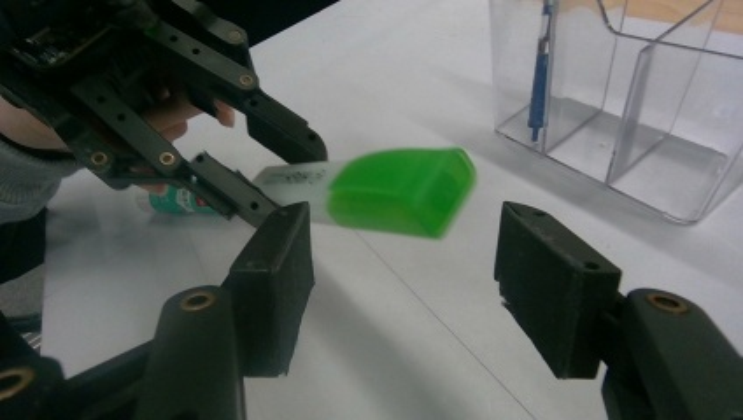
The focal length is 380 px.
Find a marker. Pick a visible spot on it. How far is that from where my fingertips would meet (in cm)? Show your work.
Where the fingertips would meet: pixel (400, 231), depth ≈ 11.2 cm
Marker: pixel (395, 191), depth ≈ 9.9 cm
Ahead = object depth - fingertip depth = 9.9 - 11.2 = -1.3 cm
Right of the fingertips ≈ -0.2 cm
Down from the fingertips ≈ -1.1 cm
Distance = sqrt(ahead^2 + right^2 + down^2) = sqrt((-1.3)^2 + (-0.2)^2 + (-1.1)^2) = 1.7 cm
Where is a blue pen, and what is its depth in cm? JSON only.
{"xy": [537, 107], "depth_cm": 21.7}
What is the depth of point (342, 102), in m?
0.345
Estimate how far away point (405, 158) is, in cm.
10.7
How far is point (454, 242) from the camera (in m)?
0.213
